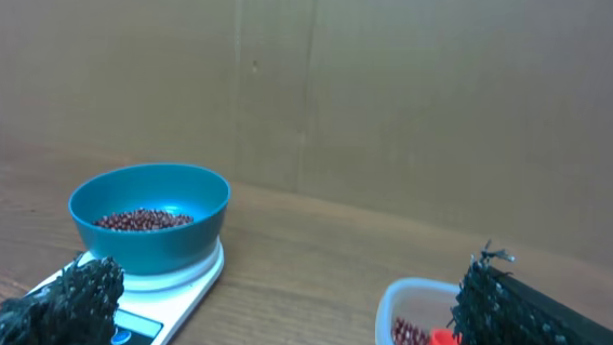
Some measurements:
To point right at the scale at (159,301), I need to shift 135 mm to the left and 209 mm down.
In this image, the bowl at (178,188) sits on the gripper's left.
The gripper's remaining advance to be level with the bowl at (178,188) is 334 mm.
